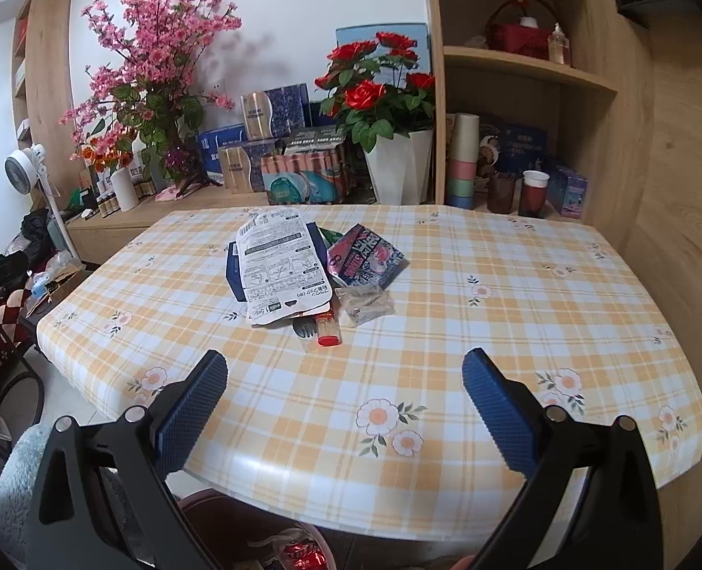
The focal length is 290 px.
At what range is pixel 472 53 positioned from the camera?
0.39 meters

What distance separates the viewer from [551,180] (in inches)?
25.76

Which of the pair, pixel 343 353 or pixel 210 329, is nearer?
pixel 343 353

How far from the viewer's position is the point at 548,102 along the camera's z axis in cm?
62.0

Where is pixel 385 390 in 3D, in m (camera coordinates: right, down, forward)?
(0.034, 0.104, 0.277)

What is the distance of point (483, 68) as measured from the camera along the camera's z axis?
0.56 meters

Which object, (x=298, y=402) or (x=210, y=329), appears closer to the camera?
(x=298, y=402)

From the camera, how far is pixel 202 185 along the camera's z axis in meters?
1.06

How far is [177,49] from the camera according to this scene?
2.043 ft

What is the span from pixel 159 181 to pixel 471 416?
1.46 m

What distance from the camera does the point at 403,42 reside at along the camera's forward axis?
0.44 m

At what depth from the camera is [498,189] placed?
615 mm

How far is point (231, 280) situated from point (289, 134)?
606 mm

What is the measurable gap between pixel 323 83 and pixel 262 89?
500mm

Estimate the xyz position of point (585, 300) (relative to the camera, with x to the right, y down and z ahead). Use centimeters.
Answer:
(35.3, 2.8, 34.0)

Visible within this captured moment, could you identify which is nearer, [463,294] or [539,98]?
[463,294]

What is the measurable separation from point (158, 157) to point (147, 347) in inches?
39.65

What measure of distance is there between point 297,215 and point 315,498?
0.36m

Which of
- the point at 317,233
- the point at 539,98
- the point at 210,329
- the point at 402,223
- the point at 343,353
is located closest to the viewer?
the point at 343,353

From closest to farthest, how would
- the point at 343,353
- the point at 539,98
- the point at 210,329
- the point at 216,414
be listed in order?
1. the point at 216,414
2. the point at 343,353
3. the point at 210,329
4. the point at 539,98

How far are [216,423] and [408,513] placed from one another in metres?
0.20

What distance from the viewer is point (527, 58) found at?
35.9 centimetres

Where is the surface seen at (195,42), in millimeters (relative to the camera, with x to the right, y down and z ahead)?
(-566, -876, 677)
